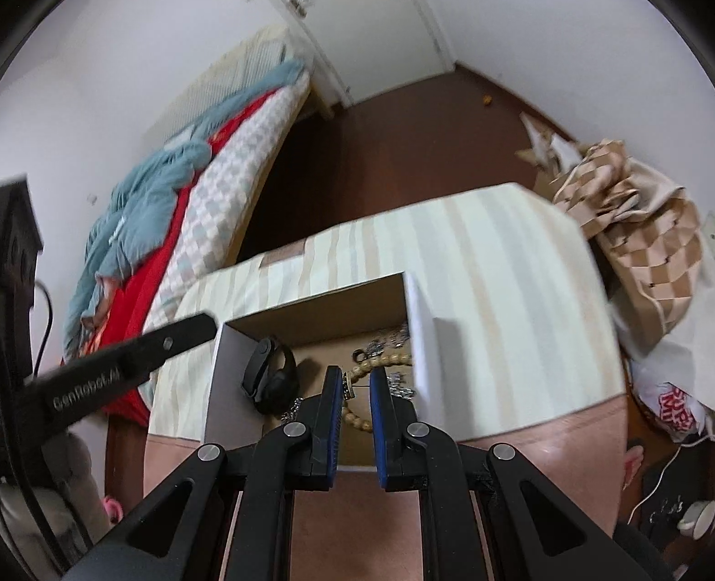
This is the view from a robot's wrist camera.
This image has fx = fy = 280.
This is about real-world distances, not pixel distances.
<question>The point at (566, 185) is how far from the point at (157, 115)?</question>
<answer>271.4 cm</answer>
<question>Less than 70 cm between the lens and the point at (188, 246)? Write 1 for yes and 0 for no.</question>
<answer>1</answer>
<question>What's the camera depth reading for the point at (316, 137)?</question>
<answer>172.3 cm</answer>
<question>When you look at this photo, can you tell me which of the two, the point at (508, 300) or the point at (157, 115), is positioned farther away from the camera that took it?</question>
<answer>The point at (157, 115)</answer>
